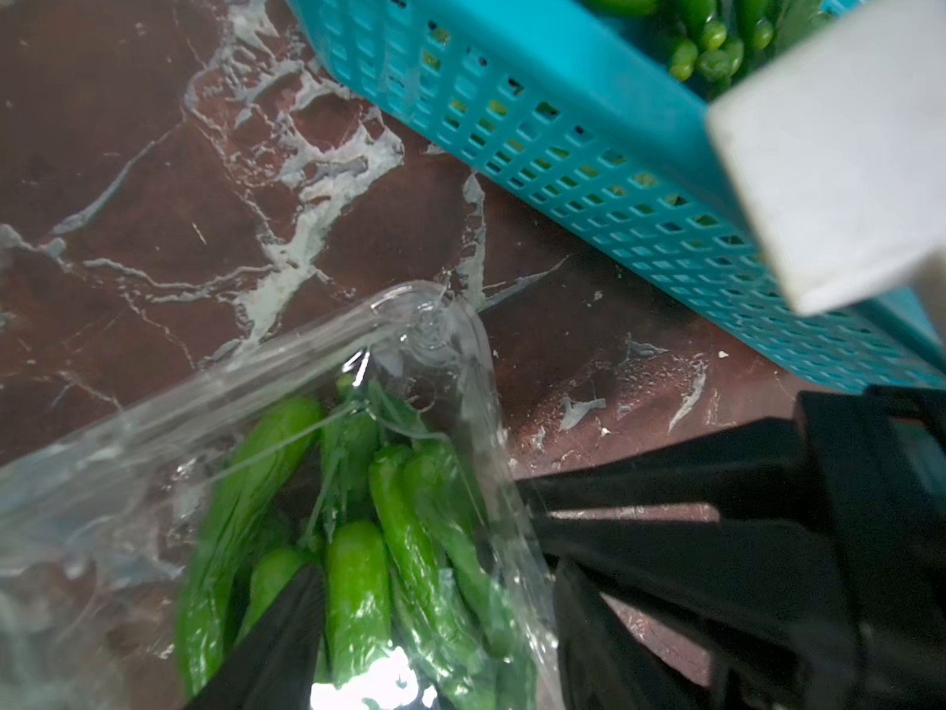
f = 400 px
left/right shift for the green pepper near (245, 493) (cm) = left: 6.3
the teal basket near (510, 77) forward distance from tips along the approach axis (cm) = 5.9
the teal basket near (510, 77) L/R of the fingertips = right
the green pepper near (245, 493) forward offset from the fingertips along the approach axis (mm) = 36
